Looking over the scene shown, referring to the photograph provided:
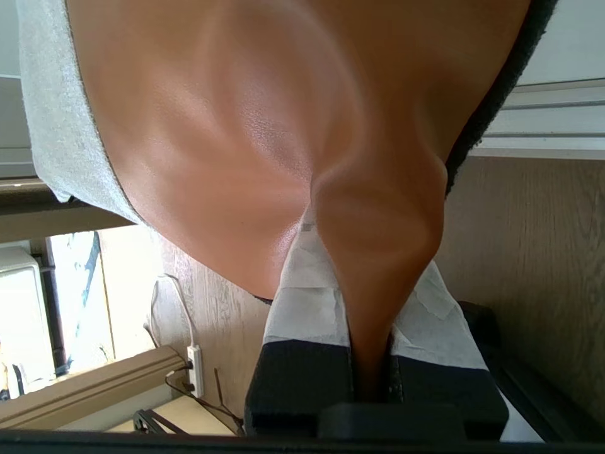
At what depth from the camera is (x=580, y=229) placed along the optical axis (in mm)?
628

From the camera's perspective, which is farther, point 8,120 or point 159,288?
point 159,288

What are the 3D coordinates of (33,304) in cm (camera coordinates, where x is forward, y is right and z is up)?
(352.0, -228.4, -65.9)

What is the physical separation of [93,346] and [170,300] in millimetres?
1641

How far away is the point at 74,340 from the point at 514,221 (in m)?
3.626

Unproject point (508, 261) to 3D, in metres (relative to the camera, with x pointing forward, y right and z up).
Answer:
(0.719, 0.368, -0.062)

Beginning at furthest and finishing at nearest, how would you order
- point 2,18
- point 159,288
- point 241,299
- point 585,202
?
1. point 159,288
2. point 241,299
3. point 585,202
4. point 2,18

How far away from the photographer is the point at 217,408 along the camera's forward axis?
5.684 feet

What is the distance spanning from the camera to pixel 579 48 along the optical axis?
511 mm

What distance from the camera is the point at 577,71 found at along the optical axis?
51.9 centimetres

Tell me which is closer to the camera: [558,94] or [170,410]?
[558,94]

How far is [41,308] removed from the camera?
352.8 centimetres

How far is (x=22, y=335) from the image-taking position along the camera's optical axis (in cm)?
348.3

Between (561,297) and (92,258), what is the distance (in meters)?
3.145

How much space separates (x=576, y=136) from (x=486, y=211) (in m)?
0.208

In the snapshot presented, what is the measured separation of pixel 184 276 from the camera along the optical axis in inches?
70.43

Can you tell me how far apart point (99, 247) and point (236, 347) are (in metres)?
1.853

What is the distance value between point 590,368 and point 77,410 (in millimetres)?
1697

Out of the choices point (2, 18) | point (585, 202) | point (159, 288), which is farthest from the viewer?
point (159, 288)

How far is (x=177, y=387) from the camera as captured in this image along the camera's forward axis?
1890 mm

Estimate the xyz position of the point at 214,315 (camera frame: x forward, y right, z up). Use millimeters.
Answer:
(1634, -349, -349)

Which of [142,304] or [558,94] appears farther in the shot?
[142,304]

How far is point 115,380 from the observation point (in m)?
1.732
